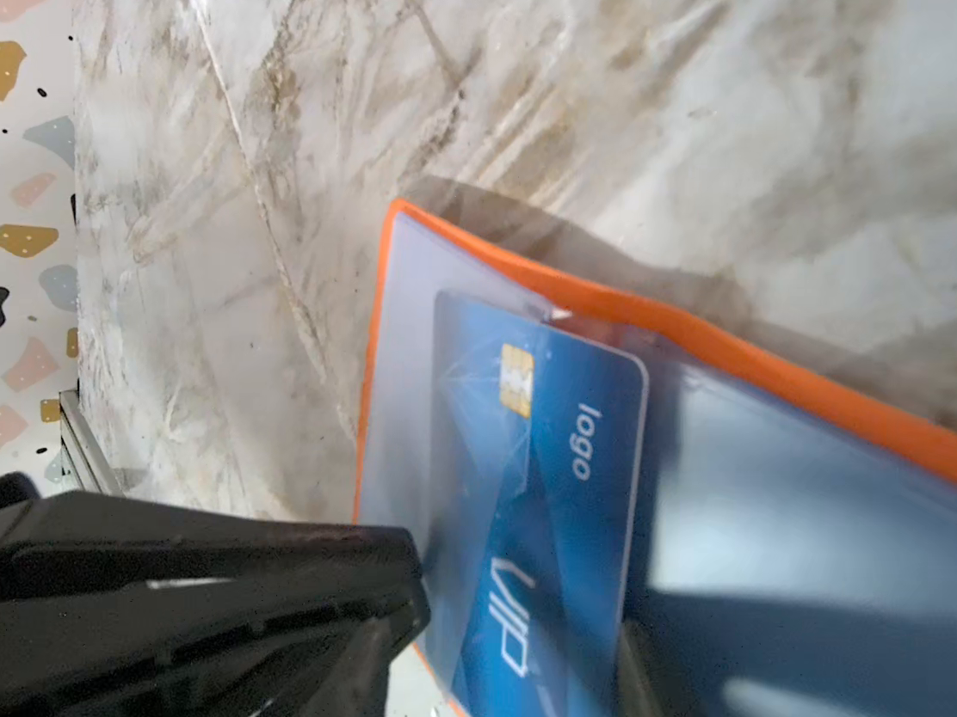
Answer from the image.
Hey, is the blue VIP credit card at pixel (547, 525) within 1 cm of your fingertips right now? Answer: no
